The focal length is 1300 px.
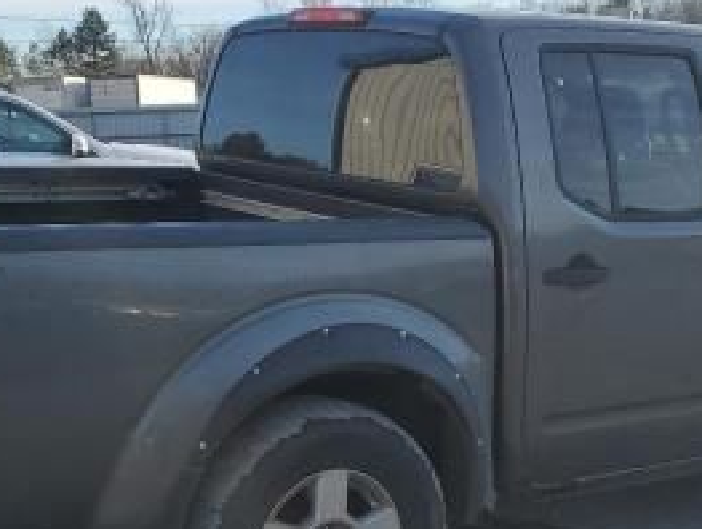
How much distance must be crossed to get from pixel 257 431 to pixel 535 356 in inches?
40.0

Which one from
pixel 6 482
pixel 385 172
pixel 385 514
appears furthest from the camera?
pixel 385 172

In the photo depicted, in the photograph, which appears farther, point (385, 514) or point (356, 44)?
point (356, 44)

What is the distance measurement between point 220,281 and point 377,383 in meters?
0.70

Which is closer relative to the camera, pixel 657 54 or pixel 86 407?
pixel 86 407

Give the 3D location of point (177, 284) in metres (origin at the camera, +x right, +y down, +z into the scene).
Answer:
(-0.44, 0.05, 3.30)

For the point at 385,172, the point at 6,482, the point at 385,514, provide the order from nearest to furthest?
the point at 6,482 < the point at 385,514 < the point at 385,172

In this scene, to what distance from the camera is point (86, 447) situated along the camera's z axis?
3201 mm

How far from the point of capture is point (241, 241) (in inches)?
135

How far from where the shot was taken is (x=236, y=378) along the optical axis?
3.36 m

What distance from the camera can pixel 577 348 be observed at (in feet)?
13.5

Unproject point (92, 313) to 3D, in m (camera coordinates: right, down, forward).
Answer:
(-0.63, 0.12, 3.16)

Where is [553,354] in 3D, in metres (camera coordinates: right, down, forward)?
(0.64, 0.28, 4.08)

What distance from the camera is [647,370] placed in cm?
430

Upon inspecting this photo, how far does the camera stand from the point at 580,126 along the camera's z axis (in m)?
4.23

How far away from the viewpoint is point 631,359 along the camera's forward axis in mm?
4254

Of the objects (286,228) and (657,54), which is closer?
(286,228)

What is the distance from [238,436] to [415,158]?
1214 millimetres

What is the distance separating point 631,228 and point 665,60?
25.9 inches

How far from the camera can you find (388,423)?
3.68 metres

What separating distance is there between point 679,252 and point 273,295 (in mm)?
1553

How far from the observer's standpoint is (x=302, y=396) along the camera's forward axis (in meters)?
3.64

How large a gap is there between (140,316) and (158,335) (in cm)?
7
